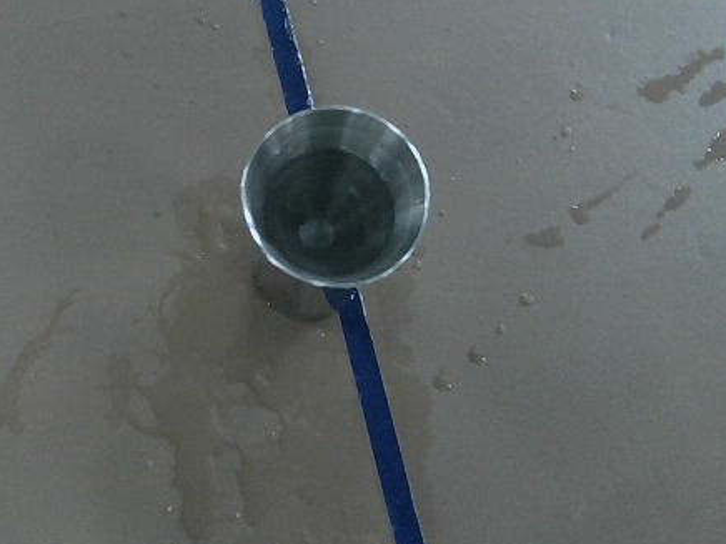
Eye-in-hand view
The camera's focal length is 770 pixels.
<question>What is the distance between the camera and pixel (172, 247) in cm? Answer in JSON.</question>
<answer>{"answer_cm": 30.1}</answer>
<question>In the actual world, pixel (631, 413) is how far from pixel (415, 466) in cm? Answer in JSON.</question>
<answer>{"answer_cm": 8.9}</answer>
<question>Let me know the depth of pixel (535, 331). Report lengths in cm. Answer in JSON.</question>
<answer>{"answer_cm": 31.5}</answer>
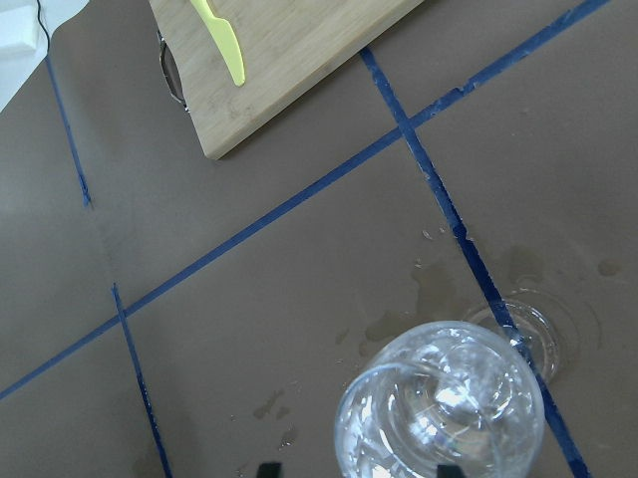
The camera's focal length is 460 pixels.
<question>What is the distance between the camera and pixel (502, 222) in cm? Answer in JSON.</question>
<answer>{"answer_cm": 33.7}</answer>
<question>In the actual world, pixel (502, 222) is how far from pixel (217, 68) in cm? Answer in JSON.</question>
<answer>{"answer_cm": 31.2}</answer>
<question>Let me know the depth of pixel (155, 291). Report lengths in cm. Answer in JSON.</question>
<answer>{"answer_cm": 52.9}</answer>
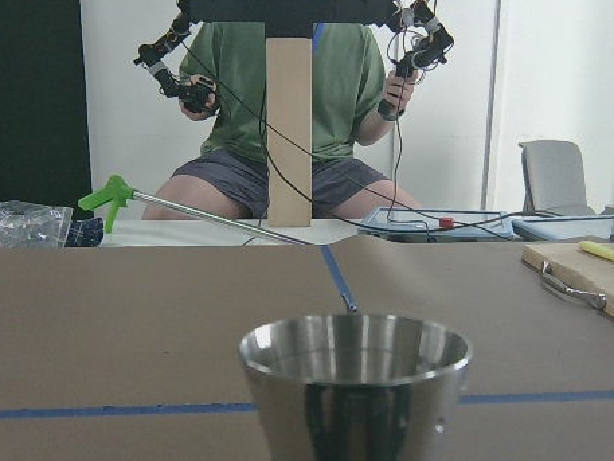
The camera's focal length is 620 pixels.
<question>What is the distance between the camera and pixel (245, 18) in cm? Answer in JSON.</question>
<answer>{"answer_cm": 126.8}</answer>
<question>In the actual world, pixel (89, 457) is how far from pixel (38, 348) in cm? Answer in JSON.</question>
<answer>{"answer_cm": 15.9}</answer>
<question>Let me know the depth of pixel (487, 90). Report lengths in cm. Answer in JSON.</question>
<answer>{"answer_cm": 269.2}</answer>
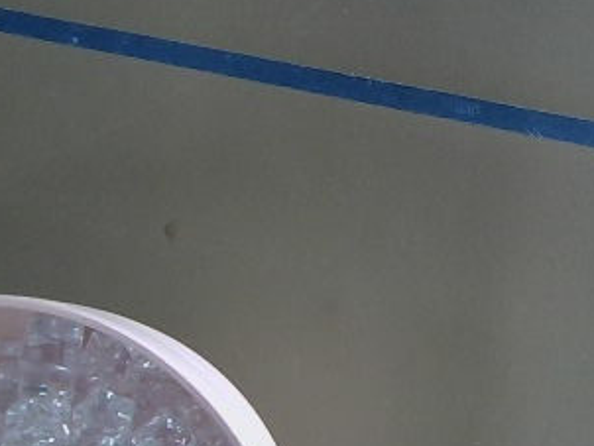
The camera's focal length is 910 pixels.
<question>What is the distance between the camera and pixel (380, 38) in cm? Answer in JSON.</question>
<answer>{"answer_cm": 36.6}</answer>
<question>In the actual world, pixel (290, 378) is how far from pixel (270, 303) in cm? Answer in JSON.</question>
<answer>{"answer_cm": 3.2}</answer>
<question>Let me know the depth of pixel (270, 303). Report lengths in cm. Answer in JSON.</question>
<answer>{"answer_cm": 38.2}</answer>
